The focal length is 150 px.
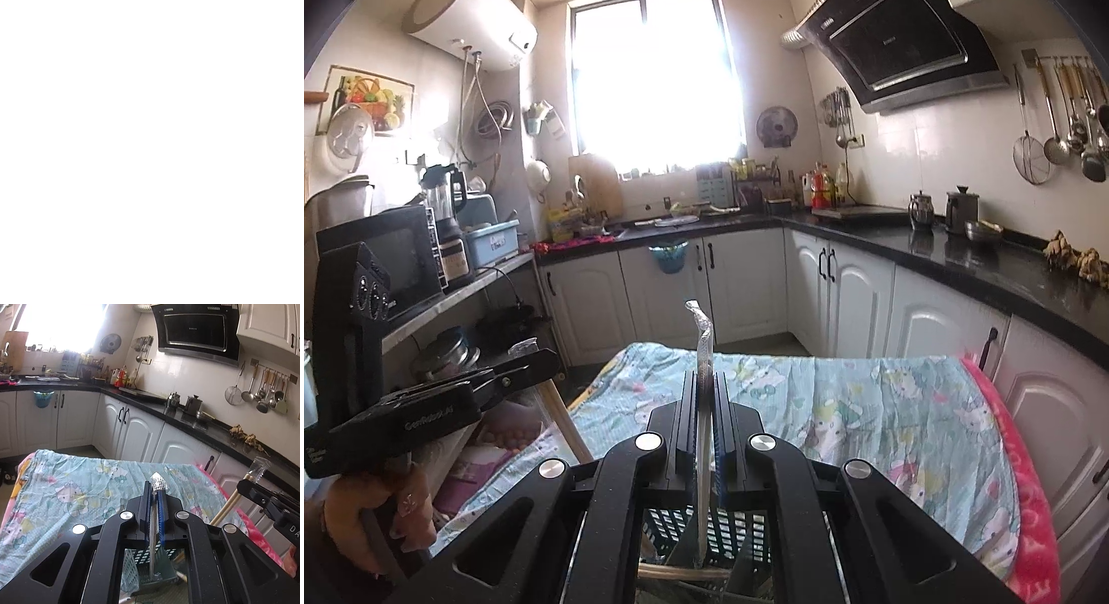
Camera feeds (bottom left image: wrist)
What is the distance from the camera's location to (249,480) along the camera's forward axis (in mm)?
144

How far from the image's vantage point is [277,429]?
85.8 cm

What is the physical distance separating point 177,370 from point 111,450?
1038 mm

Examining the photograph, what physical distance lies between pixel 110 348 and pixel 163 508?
210.0cm

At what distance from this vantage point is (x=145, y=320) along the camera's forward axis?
1498 millimetres

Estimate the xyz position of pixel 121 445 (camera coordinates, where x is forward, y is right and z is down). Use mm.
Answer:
(1257, -240, -67)

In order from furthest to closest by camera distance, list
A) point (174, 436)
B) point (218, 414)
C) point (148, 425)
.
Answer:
point (218, 414), point (148, 425), point (174, 436)

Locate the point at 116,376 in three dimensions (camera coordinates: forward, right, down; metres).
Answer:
(1.611, -0.400, -0.918)

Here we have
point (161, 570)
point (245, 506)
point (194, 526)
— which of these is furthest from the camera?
point (245, 506)

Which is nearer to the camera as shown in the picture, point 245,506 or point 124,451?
point 245,506

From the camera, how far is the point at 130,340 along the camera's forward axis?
1.690 metres

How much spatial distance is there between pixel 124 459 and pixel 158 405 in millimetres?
532

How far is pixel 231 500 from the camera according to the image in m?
0.155

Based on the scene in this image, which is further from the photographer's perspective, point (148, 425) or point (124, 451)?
point (124, 451)

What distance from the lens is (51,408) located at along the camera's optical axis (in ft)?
3.486

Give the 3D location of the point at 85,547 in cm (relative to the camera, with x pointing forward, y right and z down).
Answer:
(5.6, -2.9, 4.3)

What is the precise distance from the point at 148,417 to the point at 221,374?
77.5 cm

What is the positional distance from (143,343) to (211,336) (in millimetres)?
1006

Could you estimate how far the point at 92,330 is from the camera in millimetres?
1311

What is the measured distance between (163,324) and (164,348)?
0.289m

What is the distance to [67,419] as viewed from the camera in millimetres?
1240

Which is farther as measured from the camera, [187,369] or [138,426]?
[187,369]

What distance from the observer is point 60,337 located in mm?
1116
